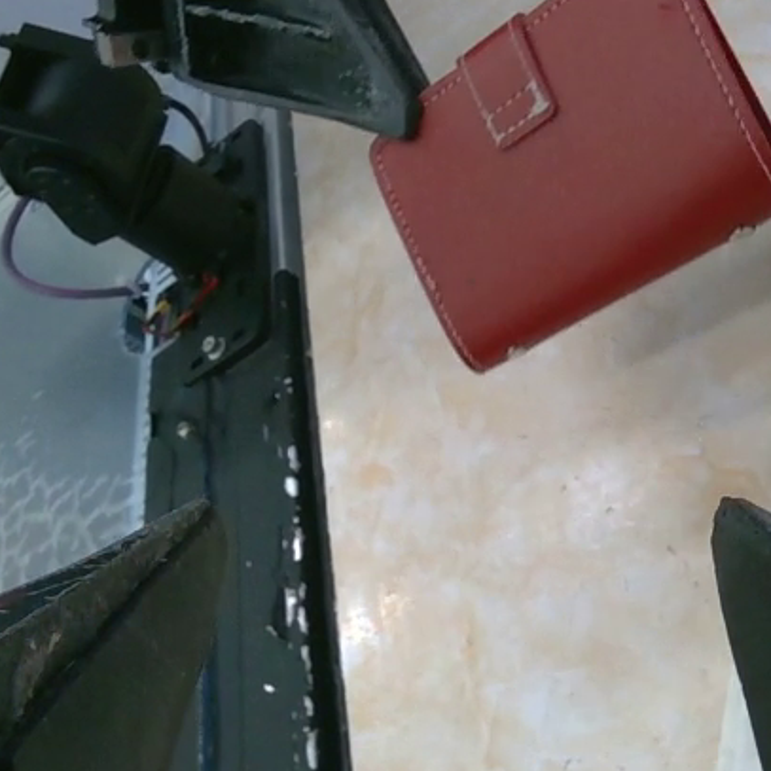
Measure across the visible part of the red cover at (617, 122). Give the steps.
Real size ≈ 10.4 cm
Edge pixels: (402, 238), (734, 59)
Size in pixels = √((734 - 402)² + (238 - 59)²) = 377 px
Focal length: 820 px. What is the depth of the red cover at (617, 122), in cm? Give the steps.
Distance from the camera = focal length · real size / size in pixels = 820 · 10.4 / 377 = 22.6 cm
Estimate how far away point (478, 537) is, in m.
0.326
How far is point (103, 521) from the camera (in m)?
0.479
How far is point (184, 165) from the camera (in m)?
0.478
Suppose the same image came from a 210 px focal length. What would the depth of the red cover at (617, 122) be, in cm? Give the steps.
Distance from the camera = focal length · real size / size in pixels = 210 · 10.4 / 377 = 5.8 cm
